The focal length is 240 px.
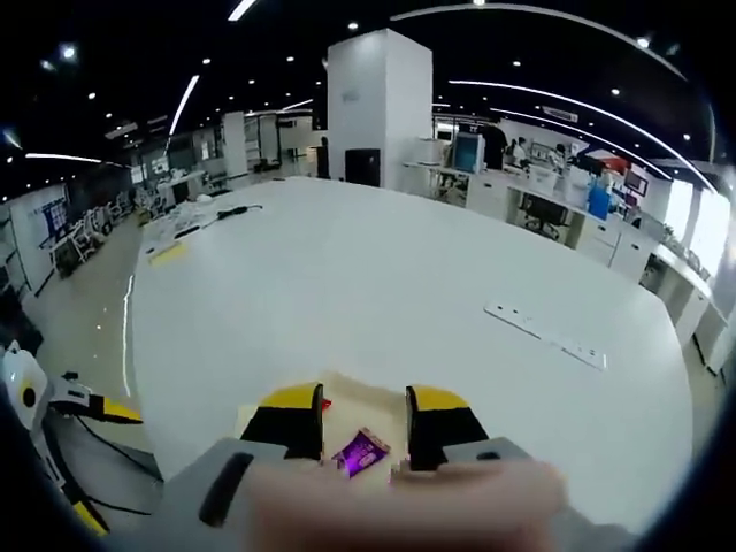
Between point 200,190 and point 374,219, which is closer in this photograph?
point 374,219

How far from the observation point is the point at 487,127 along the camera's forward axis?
10.911 feet

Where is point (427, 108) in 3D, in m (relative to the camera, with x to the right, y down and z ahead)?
(0.857, -2.353, 2.672)

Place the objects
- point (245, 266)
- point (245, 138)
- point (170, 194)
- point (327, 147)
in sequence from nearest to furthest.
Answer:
point (245, 266)
point (327, 147)
point (170, 194)
point (245, 138)

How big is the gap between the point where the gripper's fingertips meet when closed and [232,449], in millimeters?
94

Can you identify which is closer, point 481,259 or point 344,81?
point 481,259

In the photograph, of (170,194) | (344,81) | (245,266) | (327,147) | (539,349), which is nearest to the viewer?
(539,349)

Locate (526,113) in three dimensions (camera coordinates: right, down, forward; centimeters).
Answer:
(419.8, -433.2, 415.8)

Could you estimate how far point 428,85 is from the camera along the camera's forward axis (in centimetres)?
248.3

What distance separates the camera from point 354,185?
4.301 feet

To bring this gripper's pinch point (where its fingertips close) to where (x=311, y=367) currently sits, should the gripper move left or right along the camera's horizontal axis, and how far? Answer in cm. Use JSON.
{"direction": "left", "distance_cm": 8.7}

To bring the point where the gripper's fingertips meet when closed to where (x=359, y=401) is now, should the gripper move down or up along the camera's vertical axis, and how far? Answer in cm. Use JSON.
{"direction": "down", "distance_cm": 9.0}

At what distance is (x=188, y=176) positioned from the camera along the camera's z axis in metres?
3.836

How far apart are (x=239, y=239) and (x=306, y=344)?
512mm

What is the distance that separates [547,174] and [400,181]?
5.929ft

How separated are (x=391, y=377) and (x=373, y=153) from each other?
8.818 feet

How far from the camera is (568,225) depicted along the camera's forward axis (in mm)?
2172

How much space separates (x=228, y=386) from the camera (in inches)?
10.91

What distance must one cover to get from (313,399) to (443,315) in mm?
354

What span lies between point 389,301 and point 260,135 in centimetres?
711.5

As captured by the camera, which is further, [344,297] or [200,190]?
[200,190]

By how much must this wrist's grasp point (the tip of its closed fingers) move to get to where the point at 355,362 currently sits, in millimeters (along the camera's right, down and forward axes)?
(-24, 61, 198)

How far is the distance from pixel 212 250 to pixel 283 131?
21.321ft

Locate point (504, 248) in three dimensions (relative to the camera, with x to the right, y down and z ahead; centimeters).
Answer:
(41.5, -9.0, 63.7)

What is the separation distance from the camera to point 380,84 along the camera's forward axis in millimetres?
2120

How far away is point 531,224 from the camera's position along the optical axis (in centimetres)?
262.7

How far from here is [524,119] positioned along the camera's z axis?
4410mm
